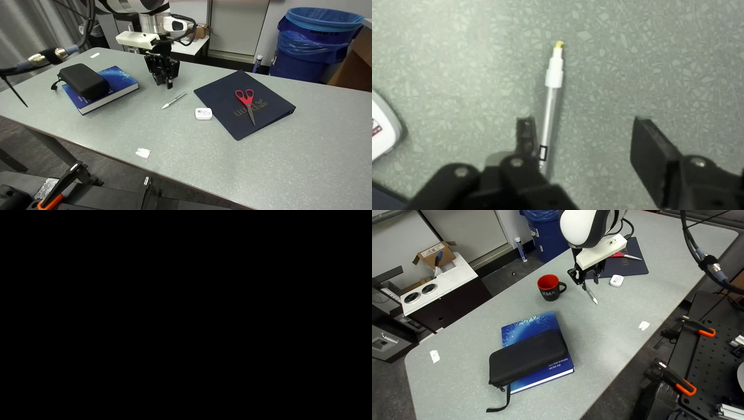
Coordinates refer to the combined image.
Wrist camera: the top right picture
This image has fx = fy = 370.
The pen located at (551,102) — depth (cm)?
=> 24.9 cm
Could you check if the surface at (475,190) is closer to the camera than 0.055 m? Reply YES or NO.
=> NO
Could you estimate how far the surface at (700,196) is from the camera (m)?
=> 0.104 m
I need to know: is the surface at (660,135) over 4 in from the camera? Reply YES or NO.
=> YES
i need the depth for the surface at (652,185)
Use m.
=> 0.154 m
